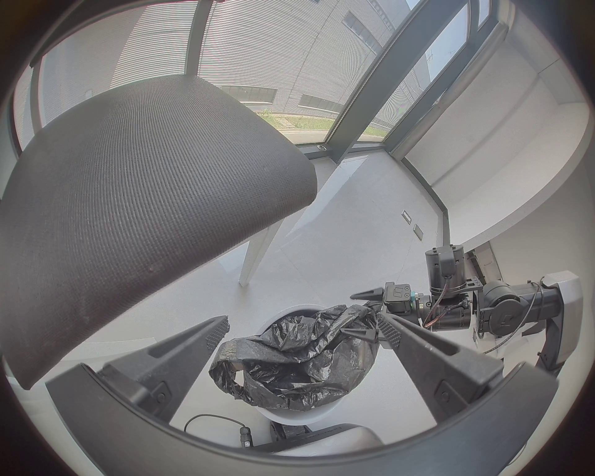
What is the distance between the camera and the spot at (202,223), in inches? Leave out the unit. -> 3.2
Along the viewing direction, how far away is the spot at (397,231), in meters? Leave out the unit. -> 1.010
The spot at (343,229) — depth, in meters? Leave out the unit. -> 0.782
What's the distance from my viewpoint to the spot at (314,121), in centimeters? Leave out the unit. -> 80.6
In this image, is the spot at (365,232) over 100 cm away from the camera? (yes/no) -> no
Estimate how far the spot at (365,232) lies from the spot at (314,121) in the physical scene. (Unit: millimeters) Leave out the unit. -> 710
